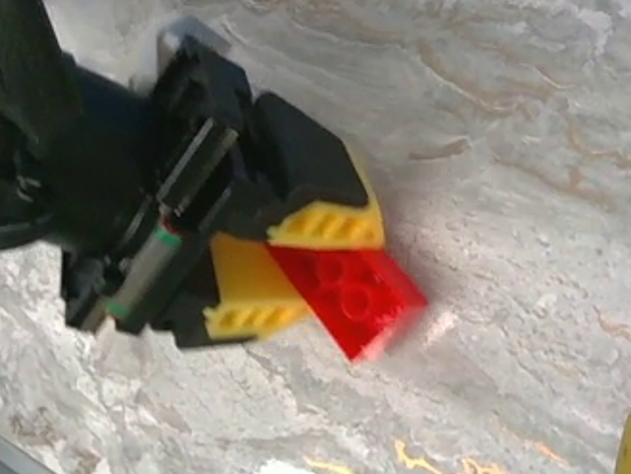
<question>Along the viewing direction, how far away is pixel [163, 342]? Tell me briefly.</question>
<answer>35.7 centimeters or so.</answer>
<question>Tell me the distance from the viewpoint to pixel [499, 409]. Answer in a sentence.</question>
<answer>It's 27.1 centimeters away.</answer>
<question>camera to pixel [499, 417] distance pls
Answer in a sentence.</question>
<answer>Its depth is about 27.1 centimeters.</answer>
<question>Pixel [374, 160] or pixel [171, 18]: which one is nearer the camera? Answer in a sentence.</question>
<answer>Pretty sure it's pixel [374, 160].</answer>
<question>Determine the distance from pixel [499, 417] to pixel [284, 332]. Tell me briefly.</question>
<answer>roughly 9.5 centimeters</answer>
